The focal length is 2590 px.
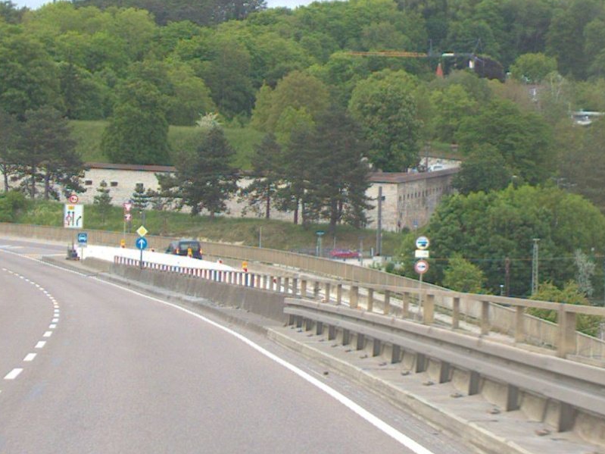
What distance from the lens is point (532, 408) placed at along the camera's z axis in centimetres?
2254

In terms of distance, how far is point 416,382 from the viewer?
2856 centimetres

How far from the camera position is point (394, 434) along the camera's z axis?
2264 centimetres

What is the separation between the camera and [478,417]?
73.3 ft

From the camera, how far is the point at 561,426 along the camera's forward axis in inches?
844
